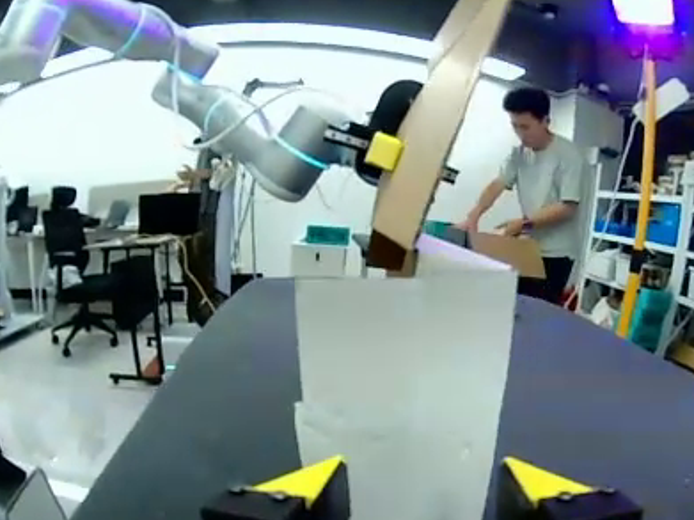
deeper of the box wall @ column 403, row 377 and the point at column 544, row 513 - The box wall @ column 403, row 377
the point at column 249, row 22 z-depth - 263.7cm
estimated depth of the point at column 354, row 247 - 307.5cm
